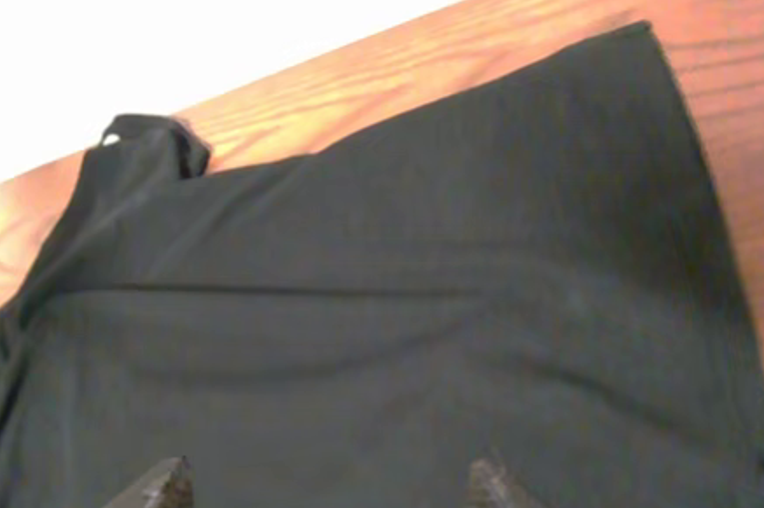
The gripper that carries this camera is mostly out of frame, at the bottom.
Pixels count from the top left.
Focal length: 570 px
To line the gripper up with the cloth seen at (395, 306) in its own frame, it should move 3.9 centimeters to the right and 8.4 centimeters down.
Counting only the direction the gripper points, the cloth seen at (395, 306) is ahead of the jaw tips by 24.9 centimeters.
